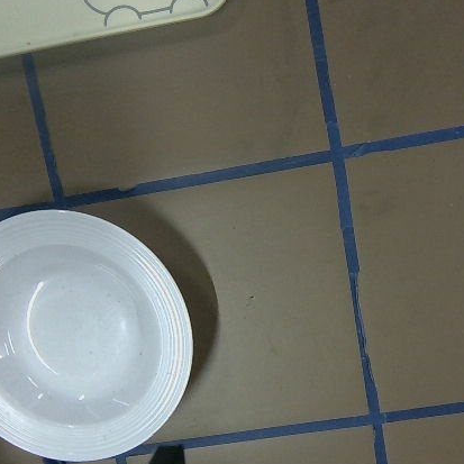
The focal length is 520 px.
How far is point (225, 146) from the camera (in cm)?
44.3
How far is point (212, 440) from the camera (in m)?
0.486
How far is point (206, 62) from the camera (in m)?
0.432
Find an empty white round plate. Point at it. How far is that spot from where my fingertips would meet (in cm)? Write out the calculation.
Where the fingertips would meet: at (341, 457), depth ≈ 16.0 cm
Empty white round plate: at (65, 334), depth ≈ 47.2 cm
Forward = object depth - fingertip depth = 47.2 - 16.0 = 31.2 cm
Right of the fingertips ≈ -23.0 cm
Down from the fingertips ≈ 0.6 cm
Total distance = sqrt(forward^2 + right^2 + down^2) = sqrt(31.2^2 + (-23.0)^2 + 0.6^2) = 38.8 cm
